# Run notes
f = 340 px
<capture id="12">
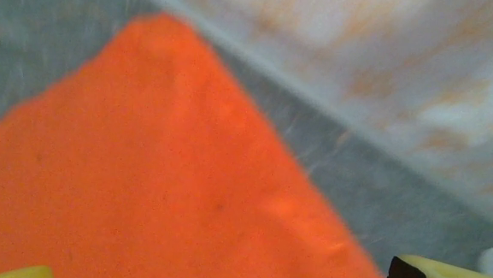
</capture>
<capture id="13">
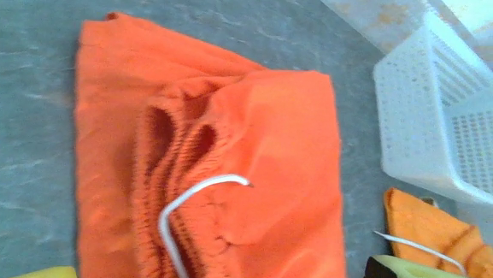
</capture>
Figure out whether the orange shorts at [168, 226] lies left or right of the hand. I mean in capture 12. The orange shorts at [168, 226]? left.
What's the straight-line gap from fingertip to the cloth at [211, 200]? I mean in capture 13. The cloth at [211, 200] is 0.17 metres away.
